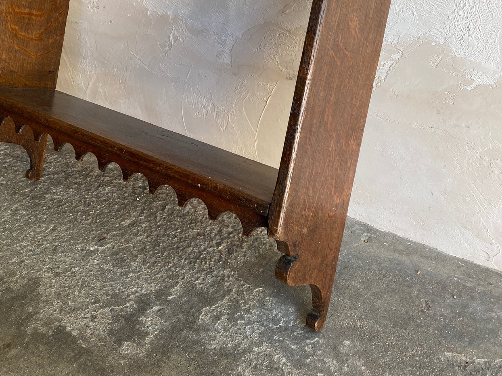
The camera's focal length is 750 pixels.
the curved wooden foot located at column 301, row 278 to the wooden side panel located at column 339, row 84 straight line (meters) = 0.244
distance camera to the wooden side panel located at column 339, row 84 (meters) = 0.901
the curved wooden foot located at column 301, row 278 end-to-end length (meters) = 0.115
